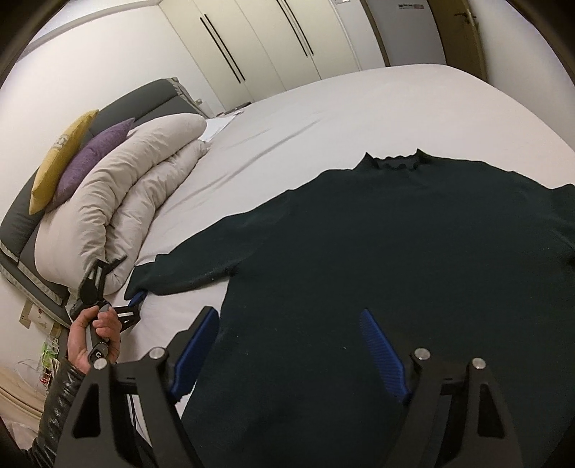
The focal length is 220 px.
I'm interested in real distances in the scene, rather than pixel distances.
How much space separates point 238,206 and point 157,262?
0.21 metres

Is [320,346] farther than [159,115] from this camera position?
No

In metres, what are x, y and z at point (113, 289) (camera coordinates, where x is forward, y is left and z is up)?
(0.440, 0.463, -0.109)

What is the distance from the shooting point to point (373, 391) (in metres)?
0.15

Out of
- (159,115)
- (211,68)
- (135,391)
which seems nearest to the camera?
(135,391)

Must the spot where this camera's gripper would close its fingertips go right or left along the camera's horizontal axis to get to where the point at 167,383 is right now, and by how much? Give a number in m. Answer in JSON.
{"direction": "left", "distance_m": 0.044}

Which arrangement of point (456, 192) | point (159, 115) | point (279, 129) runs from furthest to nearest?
point (159, 115)
point (279, 129)
point (456, 192)

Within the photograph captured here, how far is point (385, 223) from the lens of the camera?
244 mm

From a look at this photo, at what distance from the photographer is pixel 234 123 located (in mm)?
1088

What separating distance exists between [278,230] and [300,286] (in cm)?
10.2

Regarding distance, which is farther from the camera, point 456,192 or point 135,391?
point 456,192

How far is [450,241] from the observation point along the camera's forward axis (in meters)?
0.19

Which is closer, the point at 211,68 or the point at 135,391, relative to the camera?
the point at 135,391

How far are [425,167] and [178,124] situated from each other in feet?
2.89

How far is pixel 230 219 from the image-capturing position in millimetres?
391

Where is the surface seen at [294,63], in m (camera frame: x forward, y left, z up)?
(1.523, -0.062, 1.713)

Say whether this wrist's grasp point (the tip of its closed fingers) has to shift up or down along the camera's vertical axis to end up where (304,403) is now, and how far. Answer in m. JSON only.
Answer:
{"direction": "down", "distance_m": 0.102}

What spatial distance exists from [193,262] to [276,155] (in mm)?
334

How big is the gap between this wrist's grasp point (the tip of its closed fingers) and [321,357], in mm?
93

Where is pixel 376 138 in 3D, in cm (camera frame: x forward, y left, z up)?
(38.9, -18.2, 22.6)

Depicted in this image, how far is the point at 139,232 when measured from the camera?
0.55 m

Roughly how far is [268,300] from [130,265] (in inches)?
18.92

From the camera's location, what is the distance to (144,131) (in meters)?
0.60

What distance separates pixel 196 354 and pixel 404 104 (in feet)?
2.23

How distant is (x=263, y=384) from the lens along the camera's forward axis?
188mm

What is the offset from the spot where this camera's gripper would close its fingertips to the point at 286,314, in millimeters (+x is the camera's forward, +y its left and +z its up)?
(107, 3, -36)

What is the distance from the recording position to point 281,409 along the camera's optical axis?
16.4 cm
